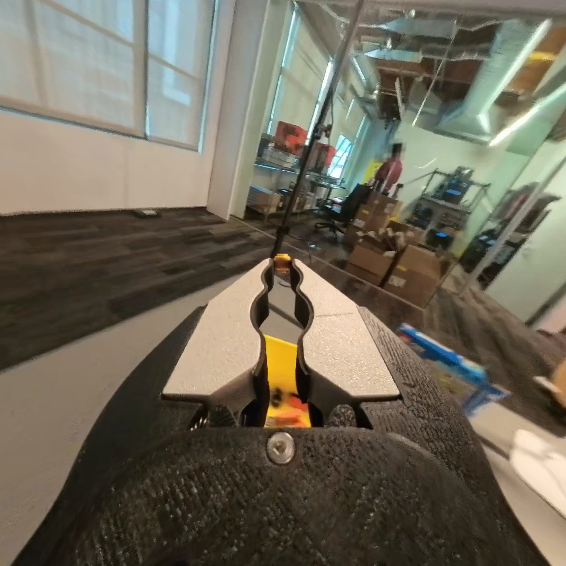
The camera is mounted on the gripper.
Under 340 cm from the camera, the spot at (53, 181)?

yes

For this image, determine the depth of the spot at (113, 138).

218 cm

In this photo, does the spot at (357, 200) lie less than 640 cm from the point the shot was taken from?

yes

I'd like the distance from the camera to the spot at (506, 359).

229 cm

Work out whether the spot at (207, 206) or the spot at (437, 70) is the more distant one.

the spot at (437, 70)

